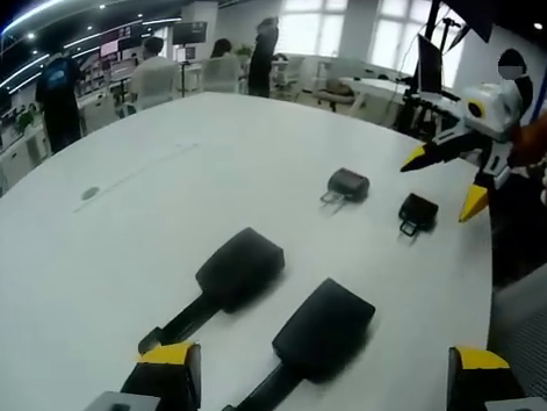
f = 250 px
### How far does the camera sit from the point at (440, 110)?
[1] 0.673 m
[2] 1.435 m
1

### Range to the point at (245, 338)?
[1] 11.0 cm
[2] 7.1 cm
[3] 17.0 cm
3

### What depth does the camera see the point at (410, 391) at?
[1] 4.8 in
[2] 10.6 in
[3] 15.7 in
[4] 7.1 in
1

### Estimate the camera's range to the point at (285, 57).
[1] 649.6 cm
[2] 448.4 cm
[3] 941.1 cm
2

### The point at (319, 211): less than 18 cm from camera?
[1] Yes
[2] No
2

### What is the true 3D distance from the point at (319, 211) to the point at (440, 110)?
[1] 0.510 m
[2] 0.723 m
2

